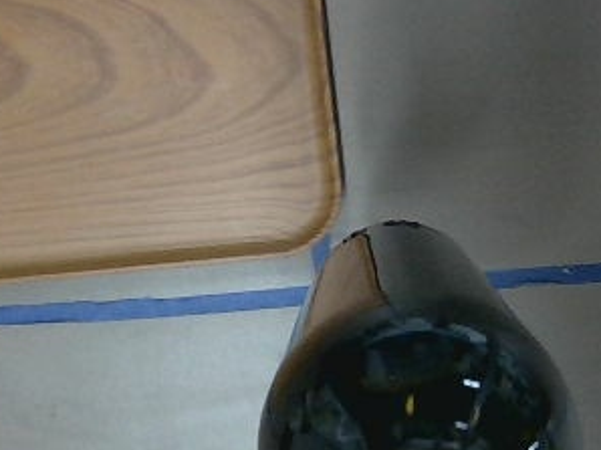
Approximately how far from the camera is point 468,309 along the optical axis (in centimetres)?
20.8

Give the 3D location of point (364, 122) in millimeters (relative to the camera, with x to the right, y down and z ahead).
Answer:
(32, -51, 465)

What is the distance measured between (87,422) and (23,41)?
0.197 metres

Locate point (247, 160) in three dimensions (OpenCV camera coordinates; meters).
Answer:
(-0.026, -0.032, 0.468)

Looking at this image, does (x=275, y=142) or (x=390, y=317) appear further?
(x=275, y=142)

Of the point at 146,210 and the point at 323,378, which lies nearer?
the point at 323,378

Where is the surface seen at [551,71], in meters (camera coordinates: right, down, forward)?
(0.124, -0.076, 0.456)

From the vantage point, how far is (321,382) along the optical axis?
201mm

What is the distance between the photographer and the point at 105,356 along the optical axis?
0.491 meters

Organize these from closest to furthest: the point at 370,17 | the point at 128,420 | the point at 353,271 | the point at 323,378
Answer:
1. the point at 323,378
2. the point at 353,271
3. the point at 370,17
4. the point at 128,420

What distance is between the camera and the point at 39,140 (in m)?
0.475

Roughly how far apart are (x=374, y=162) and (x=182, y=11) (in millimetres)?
119

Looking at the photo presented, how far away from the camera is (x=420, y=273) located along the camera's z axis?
24.2 centimetres

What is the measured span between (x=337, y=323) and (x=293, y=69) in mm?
268

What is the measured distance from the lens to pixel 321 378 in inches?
7.94

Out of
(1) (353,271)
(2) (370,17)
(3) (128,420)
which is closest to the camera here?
(1) (353,271)

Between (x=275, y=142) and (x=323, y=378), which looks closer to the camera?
(x=323, y=378)

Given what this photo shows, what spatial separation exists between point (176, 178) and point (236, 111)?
4.5 cm

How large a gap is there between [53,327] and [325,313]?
0.296 metres

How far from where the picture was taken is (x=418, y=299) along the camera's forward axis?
21.2cm

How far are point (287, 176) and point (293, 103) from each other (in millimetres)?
36

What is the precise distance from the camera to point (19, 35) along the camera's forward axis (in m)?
0.469

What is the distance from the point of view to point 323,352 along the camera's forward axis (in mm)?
206
